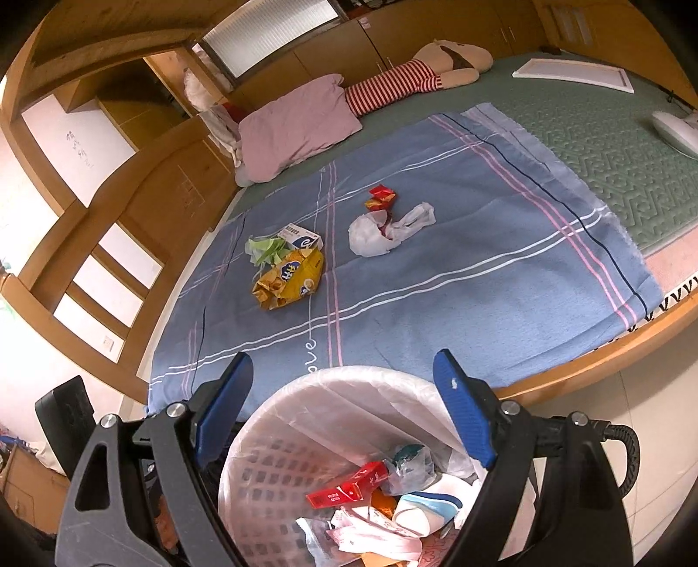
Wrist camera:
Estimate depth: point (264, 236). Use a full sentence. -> From where the picture was taken, point (264, 236) is about 649 mm away.
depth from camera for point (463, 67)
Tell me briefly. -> The camera depth at point (463, 67) is 742 mm.
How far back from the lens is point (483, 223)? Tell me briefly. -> Point (483, 223) appears at a camera distance of 327 mm.
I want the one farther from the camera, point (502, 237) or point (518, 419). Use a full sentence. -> Of point (502, 237) and point (518, 419), the one sitting further away is point (502, 237).
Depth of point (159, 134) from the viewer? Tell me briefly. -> From the lens, point (159, 134) is about 1923 mm away.
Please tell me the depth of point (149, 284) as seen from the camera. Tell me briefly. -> The picture puts point (149, 284) at a depth of 661 mm.
